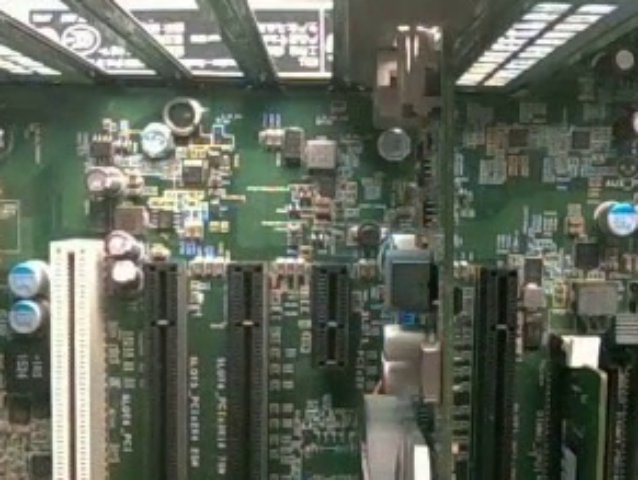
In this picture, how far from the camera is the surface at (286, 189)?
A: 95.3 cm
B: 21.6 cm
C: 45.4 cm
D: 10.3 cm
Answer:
B
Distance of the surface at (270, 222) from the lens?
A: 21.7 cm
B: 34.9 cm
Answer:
A
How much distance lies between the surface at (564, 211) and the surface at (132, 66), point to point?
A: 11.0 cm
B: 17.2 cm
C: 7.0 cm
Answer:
A
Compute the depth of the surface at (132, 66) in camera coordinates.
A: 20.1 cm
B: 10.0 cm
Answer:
A
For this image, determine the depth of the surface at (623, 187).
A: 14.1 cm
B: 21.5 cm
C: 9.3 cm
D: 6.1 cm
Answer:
B
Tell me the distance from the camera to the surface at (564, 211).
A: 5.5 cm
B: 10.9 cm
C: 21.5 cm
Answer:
C
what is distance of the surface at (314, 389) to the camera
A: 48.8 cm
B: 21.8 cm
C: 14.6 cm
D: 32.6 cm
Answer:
B
